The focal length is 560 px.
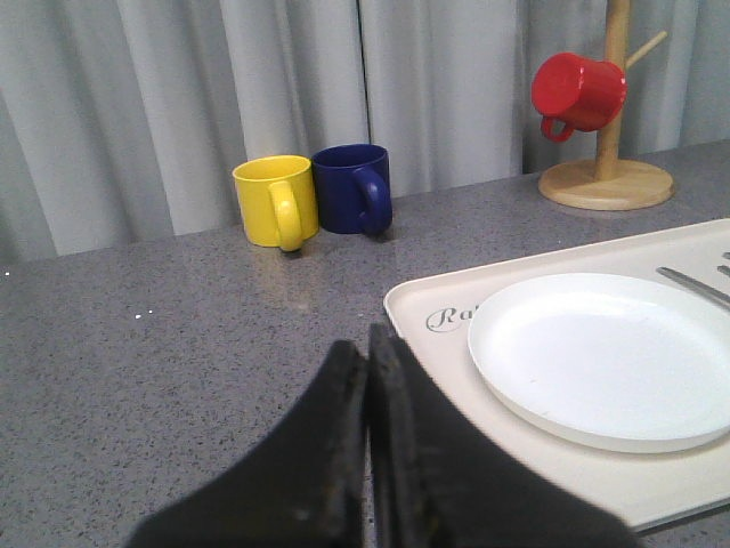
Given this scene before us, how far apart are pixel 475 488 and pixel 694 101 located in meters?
0.872

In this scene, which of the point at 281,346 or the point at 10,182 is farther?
the point at 10,182

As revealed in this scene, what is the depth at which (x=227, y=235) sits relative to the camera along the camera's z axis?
26.51 inches

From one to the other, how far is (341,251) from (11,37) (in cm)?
40.0

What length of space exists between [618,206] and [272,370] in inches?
16.53

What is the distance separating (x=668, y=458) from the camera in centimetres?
31.7

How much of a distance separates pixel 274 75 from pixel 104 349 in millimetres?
347

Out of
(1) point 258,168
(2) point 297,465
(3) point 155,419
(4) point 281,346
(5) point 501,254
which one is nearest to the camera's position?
(2) point 297,465

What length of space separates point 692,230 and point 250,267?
440mm

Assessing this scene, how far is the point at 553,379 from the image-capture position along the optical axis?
383 mm

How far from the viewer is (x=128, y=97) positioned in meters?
0.642

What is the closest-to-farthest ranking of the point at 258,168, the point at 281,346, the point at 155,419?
1. the point at 155,419
2. the point at 281,346
3. the point at 258,168

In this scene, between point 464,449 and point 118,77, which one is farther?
point 118,77

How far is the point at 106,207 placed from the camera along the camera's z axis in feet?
2.200

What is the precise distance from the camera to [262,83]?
2.093ft

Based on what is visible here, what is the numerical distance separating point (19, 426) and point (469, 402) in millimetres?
319

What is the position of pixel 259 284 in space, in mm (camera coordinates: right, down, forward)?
(-106, 36, 554)

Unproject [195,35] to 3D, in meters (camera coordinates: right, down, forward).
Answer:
(-0.190, -0.237, 0.629)

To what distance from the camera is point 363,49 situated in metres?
0.647

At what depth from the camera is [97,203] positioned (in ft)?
2.178

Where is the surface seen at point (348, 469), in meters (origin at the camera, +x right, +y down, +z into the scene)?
(-0.002, 0.031, 0.078)

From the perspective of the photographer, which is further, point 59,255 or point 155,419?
point 59,255

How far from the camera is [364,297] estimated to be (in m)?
0.513
